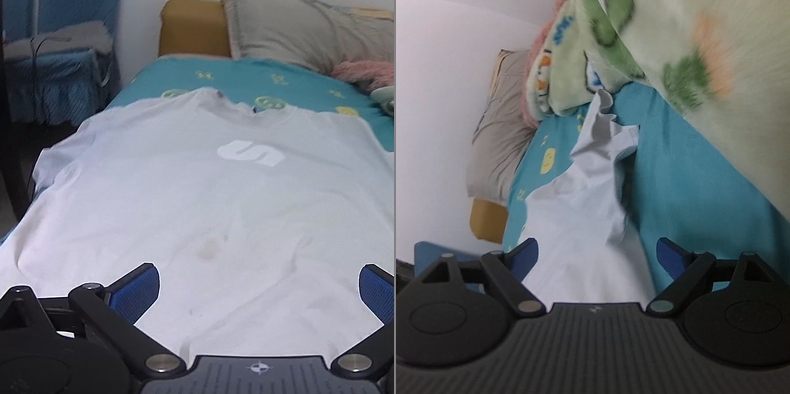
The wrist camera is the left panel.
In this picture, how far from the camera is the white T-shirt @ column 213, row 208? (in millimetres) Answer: about 363 mm
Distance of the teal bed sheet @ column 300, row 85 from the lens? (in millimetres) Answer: about 818 mm
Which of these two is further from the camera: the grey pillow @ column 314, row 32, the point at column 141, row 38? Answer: the point at column 141, row 38
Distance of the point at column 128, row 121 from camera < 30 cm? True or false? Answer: false
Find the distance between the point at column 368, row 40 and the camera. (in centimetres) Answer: about 91.4 cm
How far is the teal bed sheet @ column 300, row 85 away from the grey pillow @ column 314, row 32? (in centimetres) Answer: about 26.1 cm
